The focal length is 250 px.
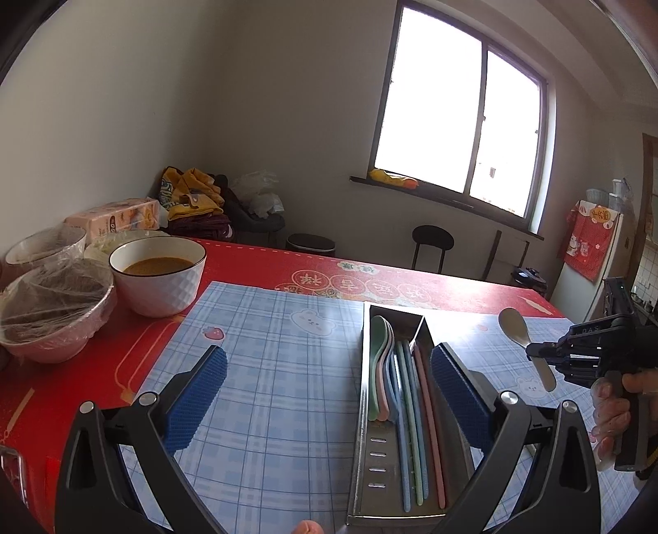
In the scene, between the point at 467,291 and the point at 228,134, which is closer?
the point at 467,291

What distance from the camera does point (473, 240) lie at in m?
1.383

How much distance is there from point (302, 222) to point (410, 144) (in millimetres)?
784

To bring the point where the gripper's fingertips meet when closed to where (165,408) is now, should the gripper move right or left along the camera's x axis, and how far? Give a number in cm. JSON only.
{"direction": "left", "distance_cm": 5.1}

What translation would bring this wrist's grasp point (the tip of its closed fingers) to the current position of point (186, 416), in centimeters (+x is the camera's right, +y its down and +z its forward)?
(-4.8, 1.5, -6.3)

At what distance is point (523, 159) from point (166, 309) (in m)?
2.180

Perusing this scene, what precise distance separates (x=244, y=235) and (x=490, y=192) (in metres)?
1.586

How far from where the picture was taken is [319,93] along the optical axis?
1041 millimetres

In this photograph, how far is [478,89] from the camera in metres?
1.124

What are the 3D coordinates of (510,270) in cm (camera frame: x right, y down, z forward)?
(132.7, -2.3, 148.5)

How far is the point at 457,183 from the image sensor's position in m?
1.391

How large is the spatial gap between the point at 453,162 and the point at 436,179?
178mm

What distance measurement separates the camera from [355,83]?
1029mm

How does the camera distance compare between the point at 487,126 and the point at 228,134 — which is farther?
the point at 487,126

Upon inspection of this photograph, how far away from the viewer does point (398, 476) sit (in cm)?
15.3

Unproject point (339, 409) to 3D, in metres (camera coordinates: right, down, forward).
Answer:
(0.011, 0.131, 0.219)

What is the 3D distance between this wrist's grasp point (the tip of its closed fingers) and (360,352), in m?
0.193

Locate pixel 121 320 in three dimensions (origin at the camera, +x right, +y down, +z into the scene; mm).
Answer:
(-272, 62, 250)

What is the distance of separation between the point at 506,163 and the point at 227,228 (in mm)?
1820

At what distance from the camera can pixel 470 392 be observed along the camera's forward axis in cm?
7.1

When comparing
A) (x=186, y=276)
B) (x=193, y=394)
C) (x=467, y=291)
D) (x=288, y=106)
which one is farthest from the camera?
(x=288, y=106)

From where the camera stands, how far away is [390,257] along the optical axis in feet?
4.516

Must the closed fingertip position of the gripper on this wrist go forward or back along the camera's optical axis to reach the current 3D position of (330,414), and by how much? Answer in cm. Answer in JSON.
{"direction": "forward", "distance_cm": 8.2}

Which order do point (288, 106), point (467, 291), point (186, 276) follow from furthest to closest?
point (288, 106) > point (467, 291) > point (186, 276)

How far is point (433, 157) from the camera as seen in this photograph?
132.3cm

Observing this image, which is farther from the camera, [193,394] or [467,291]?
[467,291]

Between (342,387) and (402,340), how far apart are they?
0.432ft
